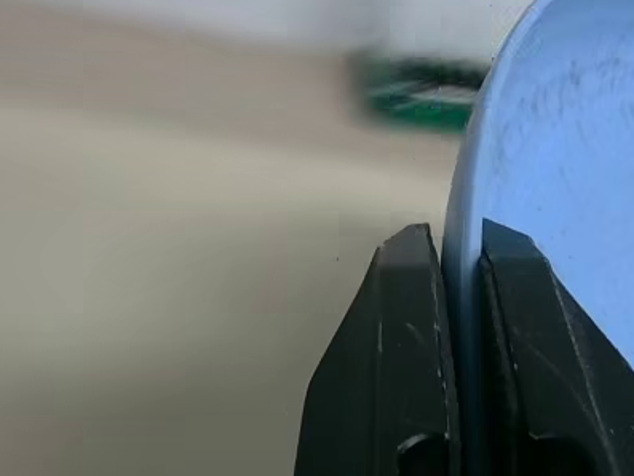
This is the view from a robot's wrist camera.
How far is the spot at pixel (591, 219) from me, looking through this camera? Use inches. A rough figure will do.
5 in
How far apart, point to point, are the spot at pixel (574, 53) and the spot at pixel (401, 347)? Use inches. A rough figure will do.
4 in
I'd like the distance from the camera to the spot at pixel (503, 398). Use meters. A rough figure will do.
0.06 m
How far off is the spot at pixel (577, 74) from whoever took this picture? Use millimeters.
140 mm
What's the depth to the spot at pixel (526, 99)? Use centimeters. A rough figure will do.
13 cm
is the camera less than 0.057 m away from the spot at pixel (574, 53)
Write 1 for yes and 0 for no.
0
